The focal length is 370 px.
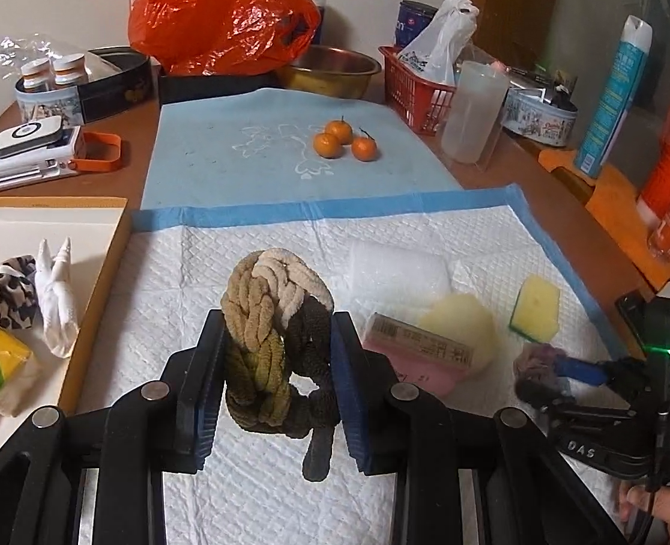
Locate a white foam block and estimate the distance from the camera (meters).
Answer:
(395,269), 0.312 meters

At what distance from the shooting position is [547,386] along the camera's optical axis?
0.244m

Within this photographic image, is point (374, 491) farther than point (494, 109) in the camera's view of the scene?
No

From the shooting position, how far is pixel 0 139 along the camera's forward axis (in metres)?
0.285

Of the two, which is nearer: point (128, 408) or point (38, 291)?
point (128, 408)

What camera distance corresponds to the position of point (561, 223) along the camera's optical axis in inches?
17.97

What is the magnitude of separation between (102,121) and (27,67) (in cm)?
17.7

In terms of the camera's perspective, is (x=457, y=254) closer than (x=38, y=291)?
No

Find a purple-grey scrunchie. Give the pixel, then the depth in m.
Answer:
(537, 360), 0.272 m

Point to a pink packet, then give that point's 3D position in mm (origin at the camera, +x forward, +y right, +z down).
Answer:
(419, 347), at (225, 54, 47)

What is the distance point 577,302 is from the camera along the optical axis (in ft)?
1.160

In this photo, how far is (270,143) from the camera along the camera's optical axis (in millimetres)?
458

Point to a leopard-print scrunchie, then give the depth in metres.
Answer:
(2, 299), 0.185 metres

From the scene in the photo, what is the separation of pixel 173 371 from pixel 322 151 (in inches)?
15.84

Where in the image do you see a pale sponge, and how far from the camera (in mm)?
[464,321], 278 mm

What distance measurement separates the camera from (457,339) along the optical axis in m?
0.267

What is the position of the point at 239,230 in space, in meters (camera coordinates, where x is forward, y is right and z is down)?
(0.338, -0.089, -0.039)

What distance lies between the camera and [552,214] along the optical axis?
468mm

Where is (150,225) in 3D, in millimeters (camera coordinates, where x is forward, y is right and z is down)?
(317, -174, -43)

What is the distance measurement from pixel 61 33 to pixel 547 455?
892 millimetres

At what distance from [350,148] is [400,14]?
0.458 metres

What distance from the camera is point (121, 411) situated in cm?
6.7
